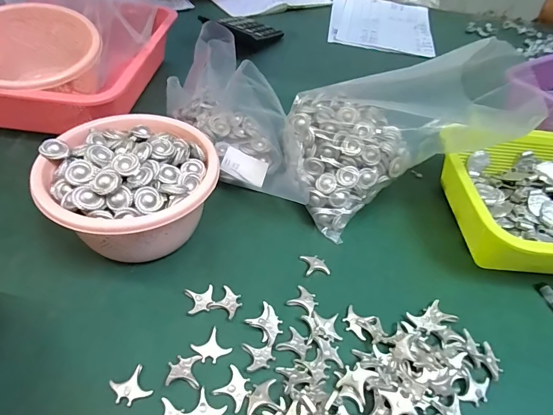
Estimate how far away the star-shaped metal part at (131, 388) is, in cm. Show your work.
Edges: (109, 385), (142, 367)
True size ≈ 2.8 cm
Size in pixels = √((142 − 109)² + (385 − 367)²) = 38 px
Focal length ≈ 360 px
Depth = focal length × true size ÷ size in pixels = 360 × 2.8 ÷ 38 = 26.5 cm
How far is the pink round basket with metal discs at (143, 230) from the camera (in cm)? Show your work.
Edges: (28, 182), (217, 182)
True size ≈ 17.8 cm
Size in pixels = 217 − 28 = 189 px
Depth = focal length × true size ÷ size in pixels = 360 × 17.8 ÷ 189 = 33.9 cm
